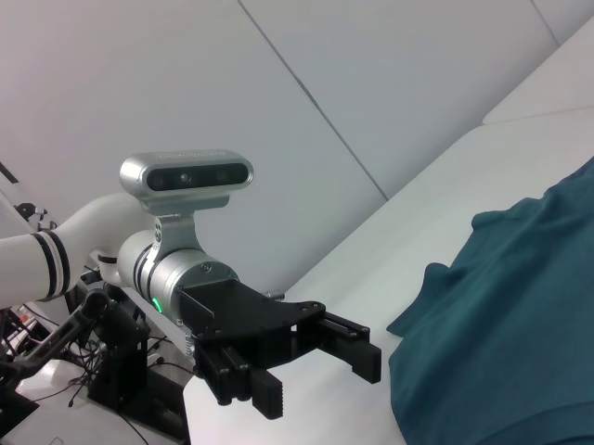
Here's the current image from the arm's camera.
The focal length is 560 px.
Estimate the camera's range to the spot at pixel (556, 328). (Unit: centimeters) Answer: 39.2 centimeters
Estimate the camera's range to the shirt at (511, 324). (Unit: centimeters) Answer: 42.7 centimeters
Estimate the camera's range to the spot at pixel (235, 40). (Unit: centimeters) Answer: 85.7 centimeters
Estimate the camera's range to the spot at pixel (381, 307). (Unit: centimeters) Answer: 61.2 centimeters
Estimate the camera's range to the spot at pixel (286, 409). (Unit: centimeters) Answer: 57.8 centimeters
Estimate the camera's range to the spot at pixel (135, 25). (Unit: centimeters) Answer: 82.3 centimeters
